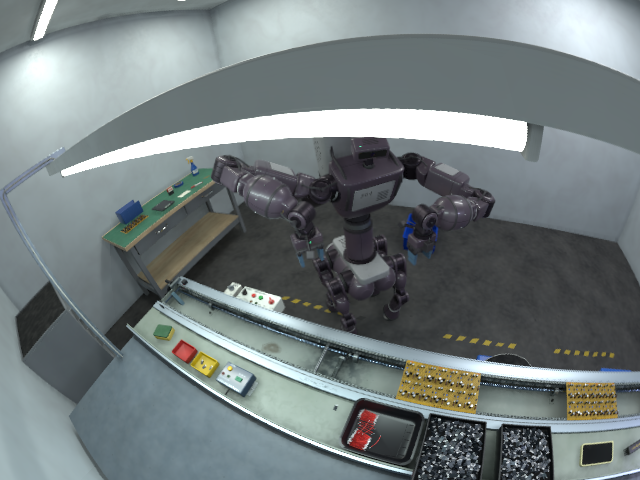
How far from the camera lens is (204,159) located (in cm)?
296.7

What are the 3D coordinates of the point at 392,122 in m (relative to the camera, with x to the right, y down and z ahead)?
(0.051, -0.083, 0.171)

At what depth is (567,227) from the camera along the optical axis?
7.026 ft

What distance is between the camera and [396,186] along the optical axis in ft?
3.767

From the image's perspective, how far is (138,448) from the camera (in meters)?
0.618

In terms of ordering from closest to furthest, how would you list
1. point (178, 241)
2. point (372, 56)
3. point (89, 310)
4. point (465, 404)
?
1. point (372, 56)
2. point (465, 404)
3. point (89, 310)
4. point (178, 241)

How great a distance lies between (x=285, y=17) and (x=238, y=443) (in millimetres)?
3402

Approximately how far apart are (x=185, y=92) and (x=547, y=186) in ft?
10.387

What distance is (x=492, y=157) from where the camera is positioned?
221.9cm

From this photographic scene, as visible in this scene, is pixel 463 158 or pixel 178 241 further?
pixel 178 241

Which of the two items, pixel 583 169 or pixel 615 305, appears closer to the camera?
pixel 615 305

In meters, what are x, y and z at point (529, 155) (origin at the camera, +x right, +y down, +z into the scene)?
(0.142, -0.057, 0.136)

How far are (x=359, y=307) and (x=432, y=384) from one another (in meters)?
1.248

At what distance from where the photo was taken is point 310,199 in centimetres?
103.7

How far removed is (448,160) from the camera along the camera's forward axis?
2.469 m

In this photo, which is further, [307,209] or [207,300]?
[207,300]

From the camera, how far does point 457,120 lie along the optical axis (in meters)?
0.151

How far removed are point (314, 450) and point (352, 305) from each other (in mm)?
1387

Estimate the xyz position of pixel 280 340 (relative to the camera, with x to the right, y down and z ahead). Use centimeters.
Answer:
(-16.5, 42.0, 105.5)

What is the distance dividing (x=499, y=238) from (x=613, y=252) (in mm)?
1658

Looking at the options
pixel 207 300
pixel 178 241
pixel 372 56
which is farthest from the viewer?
pixel 178 241

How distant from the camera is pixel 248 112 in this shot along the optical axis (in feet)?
0.562

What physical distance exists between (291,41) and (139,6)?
1685mm
